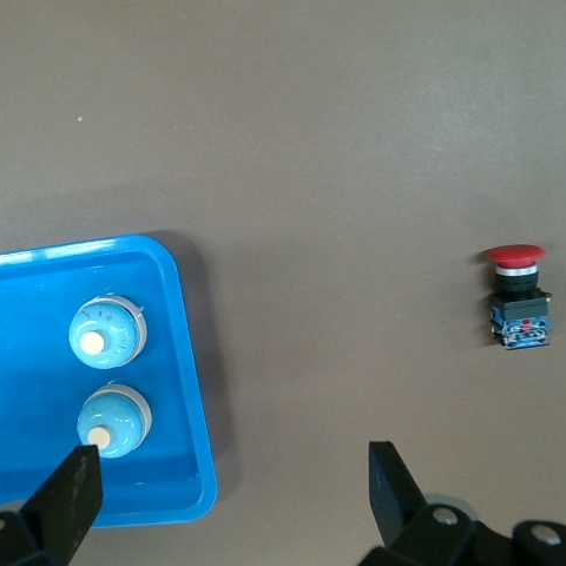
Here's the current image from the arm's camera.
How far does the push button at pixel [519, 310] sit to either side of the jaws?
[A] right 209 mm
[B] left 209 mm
[A] right 209 mm
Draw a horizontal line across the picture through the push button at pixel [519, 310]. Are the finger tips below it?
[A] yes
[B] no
[A] yes
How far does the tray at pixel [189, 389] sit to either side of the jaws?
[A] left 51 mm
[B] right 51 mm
[A] left 51 mm
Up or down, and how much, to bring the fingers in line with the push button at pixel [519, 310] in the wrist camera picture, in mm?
Up 18 mm.
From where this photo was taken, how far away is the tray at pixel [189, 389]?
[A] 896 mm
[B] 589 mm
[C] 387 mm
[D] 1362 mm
[C] 387 mm
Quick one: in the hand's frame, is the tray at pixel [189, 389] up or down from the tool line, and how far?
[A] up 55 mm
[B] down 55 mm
[B] down 55 mm
